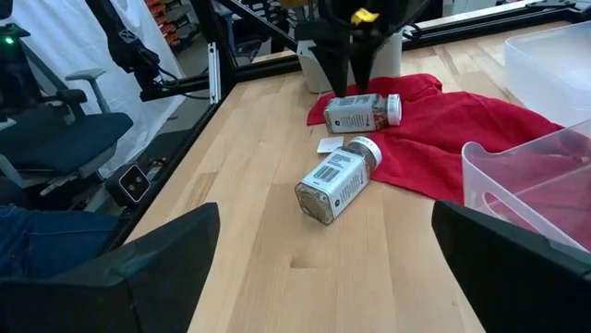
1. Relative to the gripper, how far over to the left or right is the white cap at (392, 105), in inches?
5 inches right.
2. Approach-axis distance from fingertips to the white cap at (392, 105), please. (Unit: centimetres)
32 centimetres.
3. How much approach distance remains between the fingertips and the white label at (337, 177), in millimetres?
197 millimetres.
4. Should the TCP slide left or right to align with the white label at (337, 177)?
Right.
